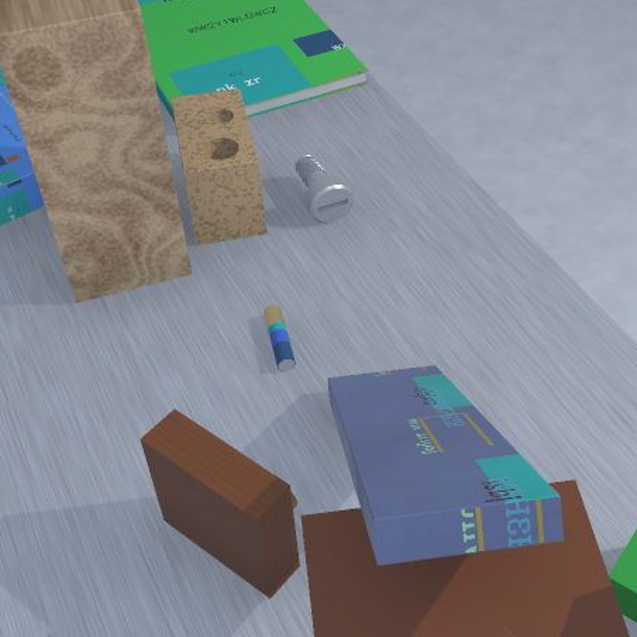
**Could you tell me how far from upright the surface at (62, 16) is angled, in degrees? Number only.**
88

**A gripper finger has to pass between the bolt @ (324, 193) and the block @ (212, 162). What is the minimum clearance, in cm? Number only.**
2.7

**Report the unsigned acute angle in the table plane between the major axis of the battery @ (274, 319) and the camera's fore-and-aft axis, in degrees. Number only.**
9

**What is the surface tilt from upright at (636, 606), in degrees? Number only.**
0

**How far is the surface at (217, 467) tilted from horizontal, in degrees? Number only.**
0

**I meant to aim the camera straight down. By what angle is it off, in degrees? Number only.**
44

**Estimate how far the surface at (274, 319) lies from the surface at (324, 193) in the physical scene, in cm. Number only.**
9.9

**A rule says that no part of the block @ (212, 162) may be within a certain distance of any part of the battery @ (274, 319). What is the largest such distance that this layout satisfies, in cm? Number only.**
7.3

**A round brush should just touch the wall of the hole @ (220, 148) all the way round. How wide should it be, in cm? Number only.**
2.3

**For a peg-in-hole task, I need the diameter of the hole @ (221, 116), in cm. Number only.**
1.6

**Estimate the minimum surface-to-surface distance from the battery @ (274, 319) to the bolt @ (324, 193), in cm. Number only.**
8.0

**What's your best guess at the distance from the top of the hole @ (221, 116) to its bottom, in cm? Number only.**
0.6

